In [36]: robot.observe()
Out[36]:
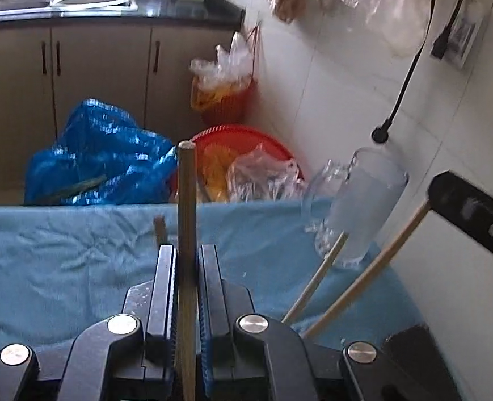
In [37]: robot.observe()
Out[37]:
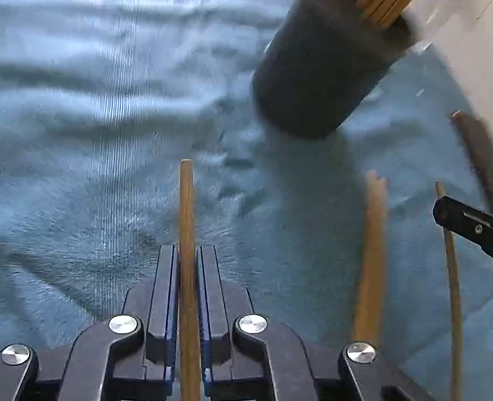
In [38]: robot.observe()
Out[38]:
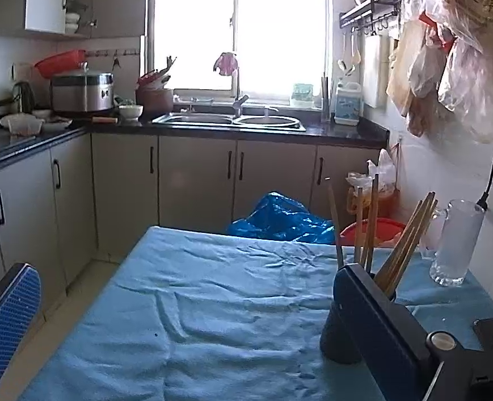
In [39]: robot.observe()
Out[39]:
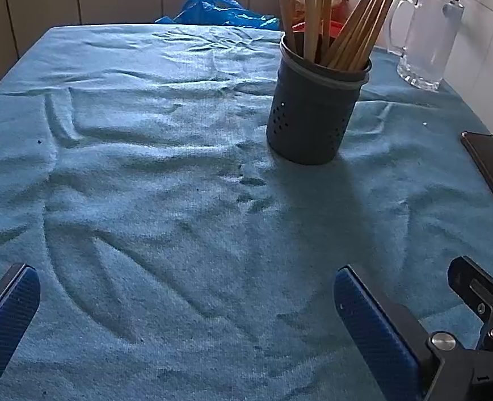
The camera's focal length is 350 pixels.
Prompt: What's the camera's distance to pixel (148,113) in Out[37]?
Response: 19.8cm

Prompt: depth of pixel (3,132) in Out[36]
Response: 112.3cm

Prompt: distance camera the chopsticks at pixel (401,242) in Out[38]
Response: 40.2cm

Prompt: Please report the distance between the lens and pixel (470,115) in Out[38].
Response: 71.3cm

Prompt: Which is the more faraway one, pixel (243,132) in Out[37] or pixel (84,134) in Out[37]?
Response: pixel (243,132) in Out[37]

